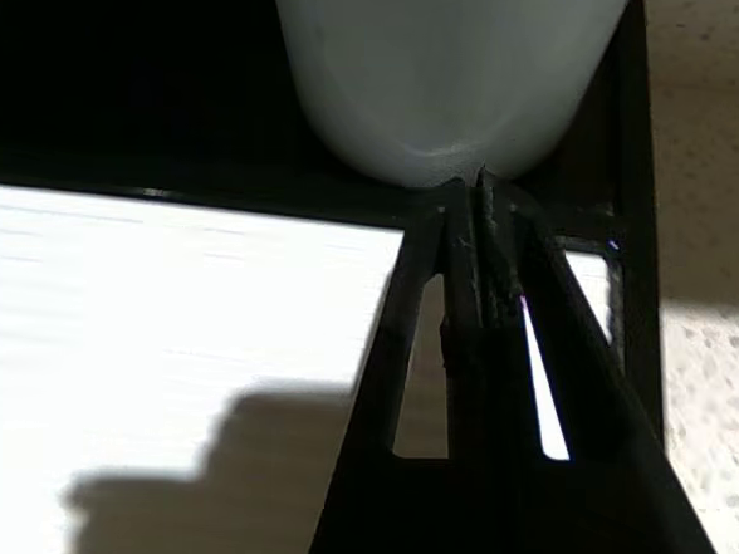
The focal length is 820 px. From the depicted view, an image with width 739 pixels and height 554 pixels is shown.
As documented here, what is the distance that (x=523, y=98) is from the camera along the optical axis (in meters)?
0.133

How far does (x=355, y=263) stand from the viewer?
0.490ft

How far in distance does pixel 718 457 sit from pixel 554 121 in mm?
109

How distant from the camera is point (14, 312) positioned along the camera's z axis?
145 mm

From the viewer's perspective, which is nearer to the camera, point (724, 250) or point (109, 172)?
point (109, 172)

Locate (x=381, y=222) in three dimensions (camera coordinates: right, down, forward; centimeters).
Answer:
(0.2, -1.0, 15.3)

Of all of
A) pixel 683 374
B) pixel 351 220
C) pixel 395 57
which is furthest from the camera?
pixel 683 374

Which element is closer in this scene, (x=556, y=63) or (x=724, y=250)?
(x=556, y=63)

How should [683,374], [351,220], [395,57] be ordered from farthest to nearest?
[683,374]
[351,220]
[395,57]

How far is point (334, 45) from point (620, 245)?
0.066m

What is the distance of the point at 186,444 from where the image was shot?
13.4cm

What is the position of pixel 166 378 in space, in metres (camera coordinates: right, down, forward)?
(-0.034, 0.017, 0.139)

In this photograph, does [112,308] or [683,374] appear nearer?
[112,308]

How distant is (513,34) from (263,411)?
0.237 feet

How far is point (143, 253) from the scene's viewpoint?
150mm

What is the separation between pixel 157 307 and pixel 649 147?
10.3cm

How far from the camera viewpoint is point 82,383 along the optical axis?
0.455 ft

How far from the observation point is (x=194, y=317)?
0.144 meters

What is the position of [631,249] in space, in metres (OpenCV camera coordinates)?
(0.050, -0.005, 0.155)

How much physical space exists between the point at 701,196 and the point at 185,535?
178 mm

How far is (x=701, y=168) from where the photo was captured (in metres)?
0.239

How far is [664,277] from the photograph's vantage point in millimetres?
226
